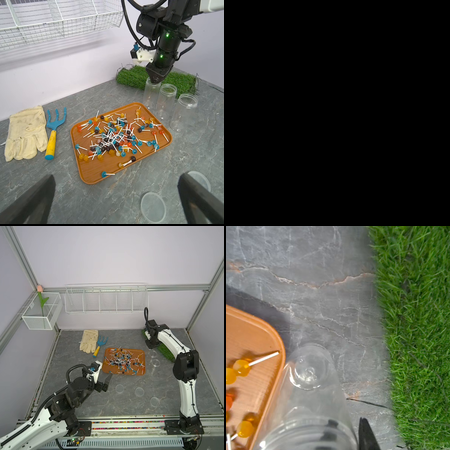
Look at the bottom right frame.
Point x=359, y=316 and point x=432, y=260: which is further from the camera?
point x=359, y=316
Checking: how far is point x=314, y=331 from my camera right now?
17.2 cm
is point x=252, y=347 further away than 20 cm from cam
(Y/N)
N
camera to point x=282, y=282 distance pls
15.8 cm
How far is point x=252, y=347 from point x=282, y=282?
6.8 cm
